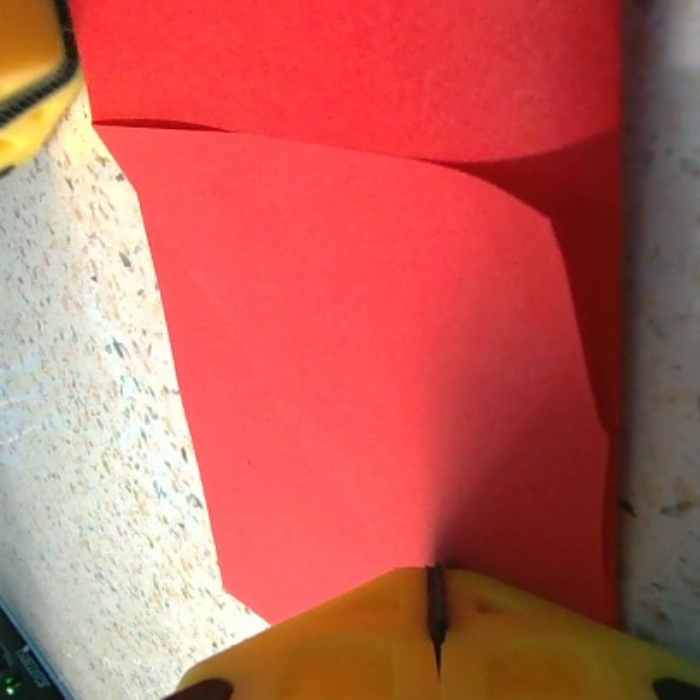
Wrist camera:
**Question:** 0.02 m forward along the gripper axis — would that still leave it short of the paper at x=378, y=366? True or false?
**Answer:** false

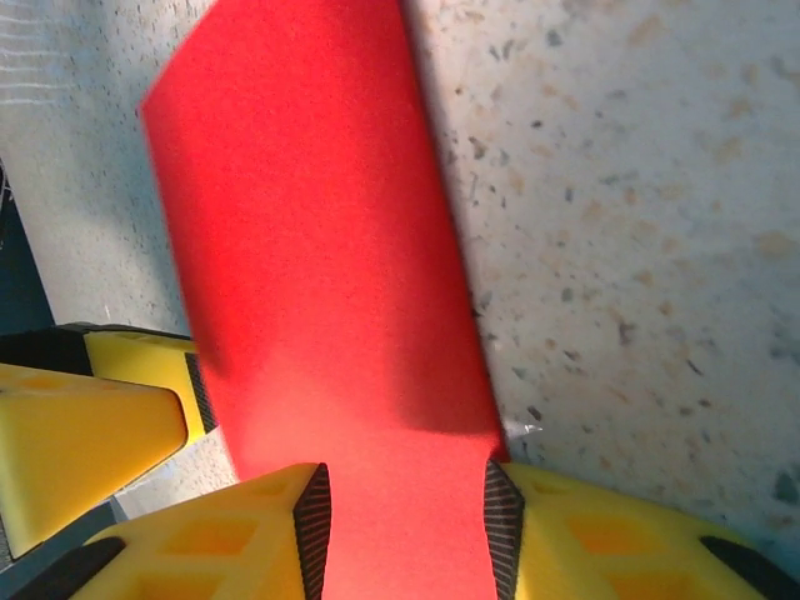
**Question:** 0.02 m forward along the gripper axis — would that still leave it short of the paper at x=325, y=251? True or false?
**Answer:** true

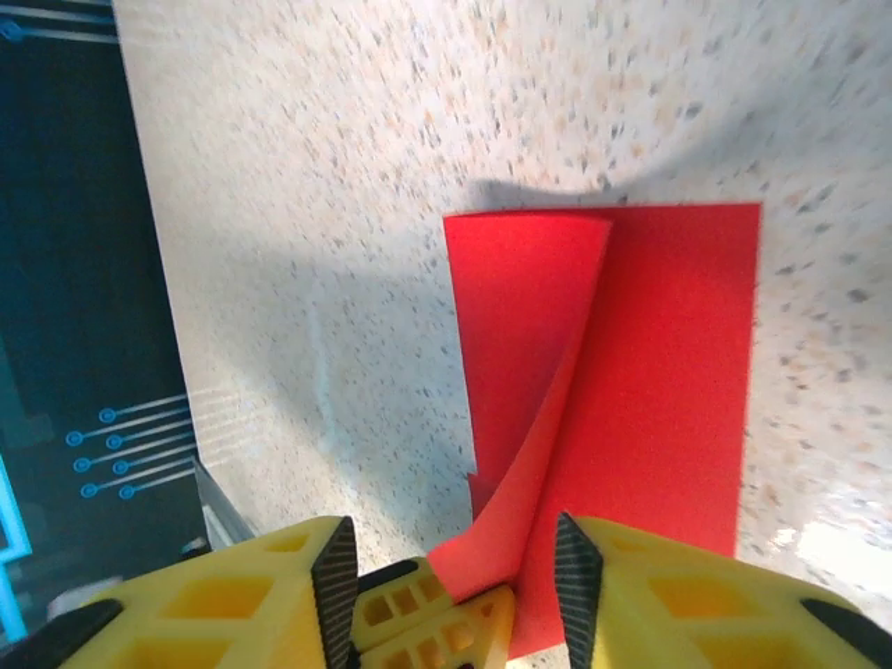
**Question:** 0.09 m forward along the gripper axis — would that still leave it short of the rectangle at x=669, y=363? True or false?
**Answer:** false

